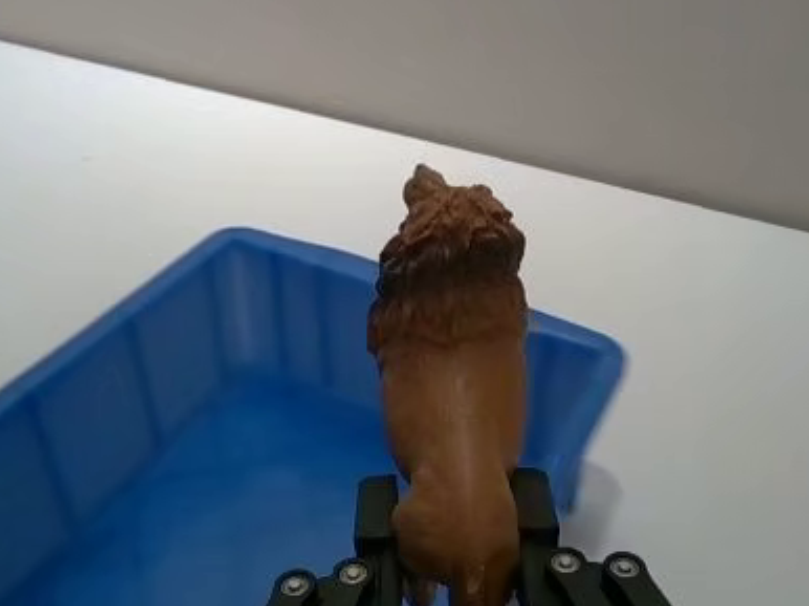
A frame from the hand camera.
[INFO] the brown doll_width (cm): 2.8
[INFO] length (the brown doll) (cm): 7.9
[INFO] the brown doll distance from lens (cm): 16.3
